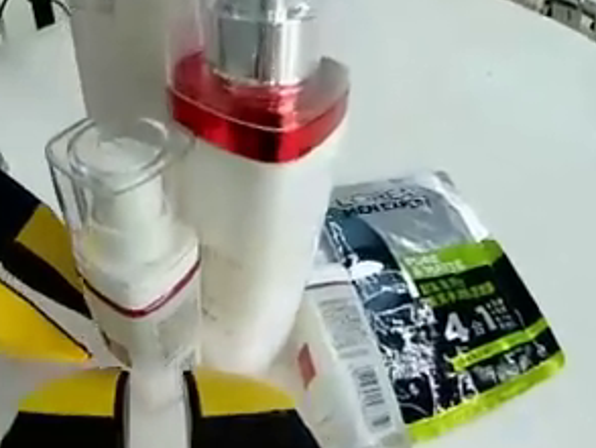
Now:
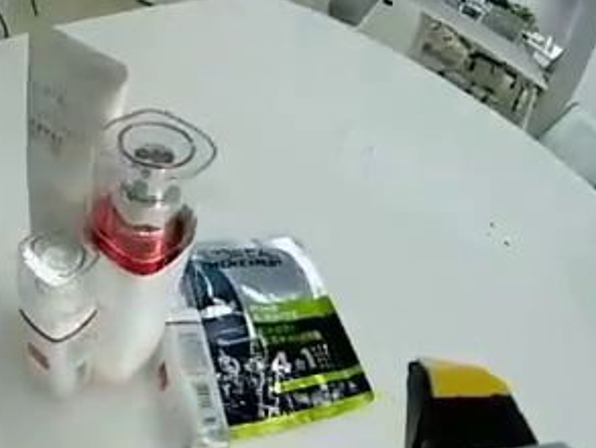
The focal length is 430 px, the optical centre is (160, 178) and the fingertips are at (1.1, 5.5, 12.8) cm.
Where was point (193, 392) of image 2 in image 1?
[354, 383]
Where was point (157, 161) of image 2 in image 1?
out of view
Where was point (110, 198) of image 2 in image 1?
[200, 42]
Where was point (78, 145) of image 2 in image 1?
out of view
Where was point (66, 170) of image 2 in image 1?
[127, 30]
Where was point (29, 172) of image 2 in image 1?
[79, 63]
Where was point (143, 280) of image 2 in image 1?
[270, 174]
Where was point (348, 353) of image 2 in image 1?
[529, 306]
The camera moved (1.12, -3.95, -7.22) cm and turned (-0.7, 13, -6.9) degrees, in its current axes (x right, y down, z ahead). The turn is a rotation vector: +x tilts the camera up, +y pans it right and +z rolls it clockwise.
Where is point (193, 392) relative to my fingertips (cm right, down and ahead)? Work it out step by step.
In image 1: (354, 383)
Lens distortion: too large to triangulate
Depth by eye ≈ 21.3 cm
Right of the camera ≈ 1.8 cm
Down from the camera ≈ 11.7 cm
Offset = (right, down, depth) − fingertips = (1.8, 11.7, 21.3) − (1.1, 5.5, 12.8) = (0.7, 6.2, 8.5) cm
Would closing now pinch that exact spot? no
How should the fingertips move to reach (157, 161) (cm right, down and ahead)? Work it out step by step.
In image 1: out of view, so can't triangulate
Depth by eye ≈ 14.5 cm
Right of the camera = (x − centre x) × depth ÷ focal length = (157 − 160) × 14.5 ÷ 430 = -0.1 cm
Down from the camera = (y − centre y) × depth ÷ focal length = (161 − 178) × 14.5 ÷ 430 = -0.6 cm
Offset = (right, down, depth) − fingertips = (-0.1, -0.6, 14.5) − (1.1, 5.5, 12.8) = (-1.2, -6.1, 1.7) cm
Would closing now pinch that exact spot? no
